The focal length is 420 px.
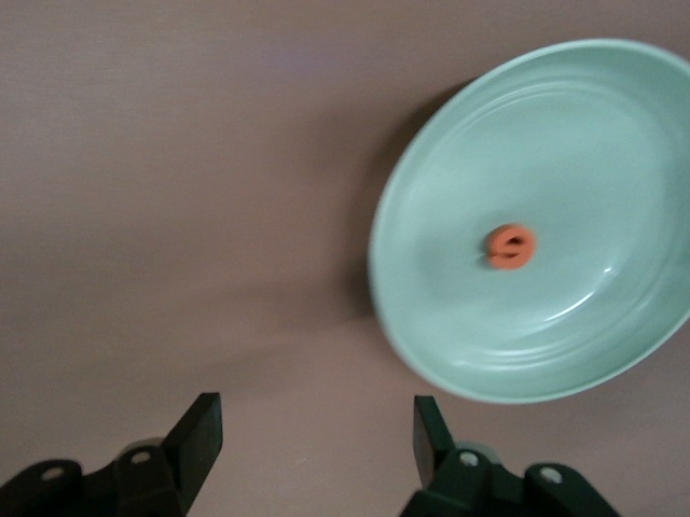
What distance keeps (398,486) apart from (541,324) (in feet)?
0.526

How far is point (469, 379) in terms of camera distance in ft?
0.836

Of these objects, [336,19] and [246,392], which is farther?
[246,392]

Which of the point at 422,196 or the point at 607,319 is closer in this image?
the point at 422,196

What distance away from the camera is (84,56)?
18.6cm

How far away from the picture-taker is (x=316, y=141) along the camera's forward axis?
209 mm

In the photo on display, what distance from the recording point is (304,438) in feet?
0.927

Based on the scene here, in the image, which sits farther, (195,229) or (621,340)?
(621,340)

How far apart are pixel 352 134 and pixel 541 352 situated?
18.1cm

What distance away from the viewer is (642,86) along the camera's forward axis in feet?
0.658

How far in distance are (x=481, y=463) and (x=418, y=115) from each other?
0.528ft

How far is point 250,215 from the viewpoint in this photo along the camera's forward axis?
0.723ft

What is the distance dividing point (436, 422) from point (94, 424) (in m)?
0.237

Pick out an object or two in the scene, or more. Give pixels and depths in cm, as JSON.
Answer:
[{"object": "green plate", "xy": [561, 129], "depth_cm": 21.4}]

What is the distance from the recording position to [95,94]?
19.2 centimetres

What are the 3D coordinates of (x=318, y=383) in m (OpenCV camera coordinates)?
(-0.019, 0.079, 0.266)

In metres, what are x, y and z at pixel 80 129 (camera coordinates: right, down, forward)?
(-0.128, -0.062, 0.197)

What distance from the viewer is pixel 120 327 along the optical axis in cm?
23.9
